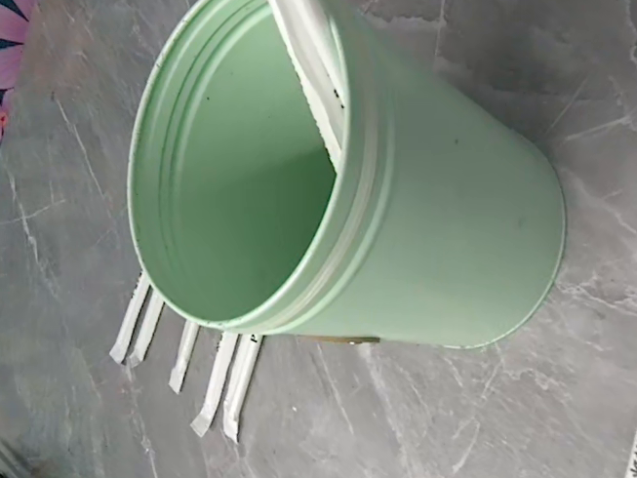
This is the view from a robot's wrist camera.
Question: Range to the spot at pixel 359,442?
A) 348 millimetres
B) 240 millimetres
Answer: A)

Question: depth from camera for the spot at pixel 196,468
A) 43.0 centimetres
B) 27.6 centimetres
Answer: A)

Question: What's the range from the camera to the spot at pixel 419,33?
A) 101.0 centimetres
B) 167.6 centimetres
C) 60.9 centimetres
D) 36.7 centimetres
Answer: D)

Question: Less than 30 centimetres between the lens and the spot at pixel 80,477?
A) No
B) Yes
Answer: A)

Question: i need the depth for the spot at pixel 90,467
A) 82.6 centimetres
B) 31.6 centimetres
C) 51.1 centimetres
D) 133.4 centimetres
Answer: C)

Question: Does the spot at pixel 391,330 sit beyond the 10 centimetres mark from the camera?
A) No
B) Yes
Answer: B)

